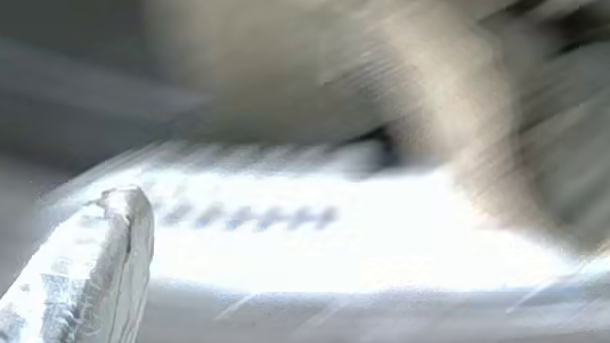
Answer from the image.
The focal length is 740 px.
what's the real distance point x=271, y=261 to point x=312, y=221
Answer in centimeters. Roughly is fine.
Best guess: 2 cm.
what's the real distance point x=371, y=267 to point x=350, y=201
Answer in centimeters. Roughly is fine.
Best guess: 2 cm.
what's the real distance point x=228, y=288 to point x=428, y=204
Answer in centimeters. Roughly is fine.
Best guess: 7 cm.
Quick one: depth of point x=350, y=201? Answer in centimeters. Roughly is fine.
23 cm.
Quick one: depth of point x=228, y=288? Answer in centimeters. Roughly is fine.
The depth is 23 cm.
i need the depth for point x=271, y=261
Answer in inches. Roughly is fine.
Maybe 9 in.
